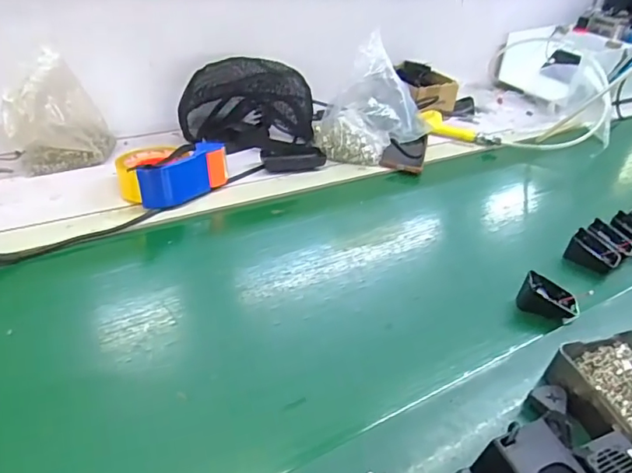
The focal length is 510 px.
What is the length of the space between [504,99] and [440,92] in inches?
11.93

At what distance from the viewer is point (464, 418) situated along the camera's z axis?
0.489 metres

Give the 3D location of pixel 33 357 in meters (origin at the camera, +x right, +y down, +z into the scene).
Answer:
(-0.281, 0.120, 0.504)

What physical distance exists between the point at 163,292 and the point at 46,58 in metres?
0.405

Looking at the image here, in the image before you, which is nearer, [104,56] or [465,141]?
[104,56]

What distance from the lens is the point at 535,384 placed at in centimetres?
54.1

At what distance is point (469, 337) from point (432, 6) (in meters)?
0.934

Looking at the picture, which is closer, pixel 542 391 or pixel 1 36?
pixel 542 391

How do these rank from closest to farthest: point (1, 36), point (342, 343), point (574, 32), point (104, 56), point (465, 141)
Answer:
point (342, 343), point (1, 36), point (104, 56), point (465, 141), point (574, 32)

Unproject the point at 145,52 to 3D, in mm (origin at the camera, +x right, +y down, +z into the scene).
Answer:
(-301, -324, 892)

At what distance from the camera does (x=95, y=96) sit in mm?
886

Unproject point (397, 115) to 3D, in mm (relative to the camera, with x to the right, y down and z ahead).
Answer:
(137, -205, 856)

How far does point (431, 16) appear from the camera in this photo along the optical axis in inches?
49.10

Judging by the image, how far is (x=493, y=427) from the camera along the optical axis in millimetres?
486

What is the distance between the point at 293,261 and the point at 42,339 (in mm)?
303

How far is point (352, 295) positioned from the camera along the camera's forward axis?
0.629 meters

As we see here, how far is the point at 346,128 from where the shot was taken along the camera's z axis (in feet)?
2.990

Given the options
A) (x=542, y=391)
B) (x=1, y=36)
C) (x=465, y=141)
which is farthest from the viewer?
(x=465, y=141)

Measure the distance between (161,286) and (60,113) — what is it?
0.339 meters

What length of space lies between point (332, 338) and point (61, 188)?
47.7 cm

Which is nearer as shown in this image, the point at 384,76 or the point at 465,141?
the point at 384,76

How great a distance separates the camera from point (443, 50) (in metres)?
1.288

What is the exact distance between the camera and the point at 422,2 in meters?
1.237
